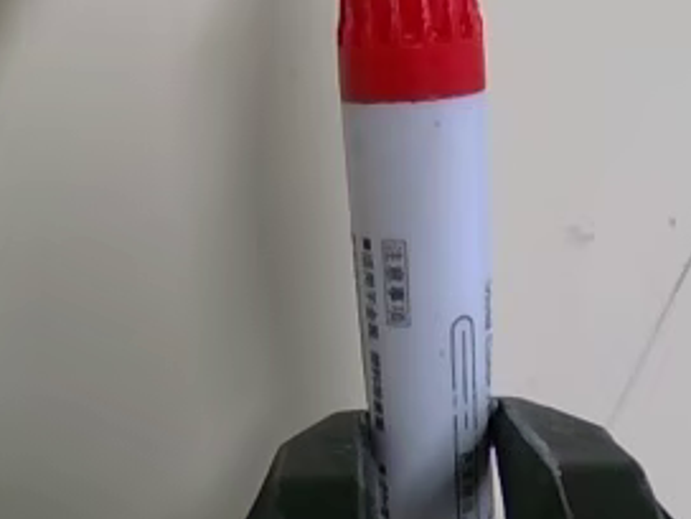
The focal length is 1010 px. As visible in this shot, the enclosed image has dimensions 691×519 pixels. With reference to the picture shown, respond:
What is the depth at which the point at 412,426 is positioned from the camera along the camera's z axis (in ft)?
0.30

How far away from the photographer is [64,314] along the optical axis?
4.37 inches

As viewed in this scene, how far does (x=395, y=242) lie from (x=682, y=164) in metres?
0.09

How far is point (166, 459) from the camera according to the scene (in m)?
0.12

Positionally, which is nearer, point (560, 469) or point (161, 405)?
point (560, 469)

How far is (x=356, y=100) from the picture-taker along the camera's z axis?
8.6 centimetres

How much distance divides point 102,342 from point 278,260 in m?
0.02

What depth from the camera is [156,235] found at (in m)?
0.12

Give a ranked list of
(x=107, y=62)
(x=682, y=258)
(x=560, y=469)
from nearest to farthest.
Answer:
(x=560, y=469) → (x=107, y=62) → (x=682, y=258)

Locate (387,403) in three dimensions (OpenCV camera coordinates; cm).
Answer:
(0.4, 1.3, 9.2)

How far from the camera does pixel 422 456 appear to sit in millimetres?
93

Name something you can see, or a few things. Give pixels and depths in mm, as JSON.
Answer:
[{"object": "red marker", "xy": [417, 207], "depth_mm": 87}]

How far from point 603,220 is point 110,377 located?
78mm

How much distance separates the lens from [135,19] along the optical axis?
0.11 meters

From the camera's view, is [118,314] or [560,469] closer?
[560,469]

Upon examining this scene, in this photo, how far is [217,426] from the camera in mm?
121

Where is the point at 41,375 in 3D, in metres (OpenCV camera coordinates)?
(-0.034, 0.013, 0.111)
